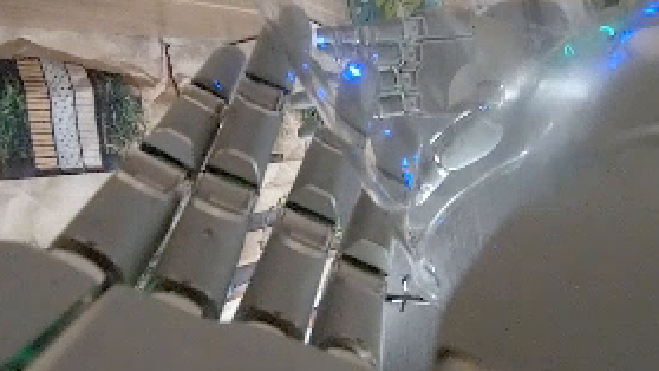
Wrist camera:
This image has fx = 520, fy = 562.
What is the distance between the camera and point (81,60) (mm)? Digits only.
628
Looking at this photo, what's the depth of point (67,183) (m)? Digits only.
0.598
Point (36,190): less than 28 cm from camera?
no
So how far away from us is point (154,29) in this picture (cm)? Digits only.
67.7
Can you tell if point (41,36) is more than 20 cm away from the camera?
yes
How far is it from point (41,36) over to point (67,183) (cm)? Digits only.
15.5
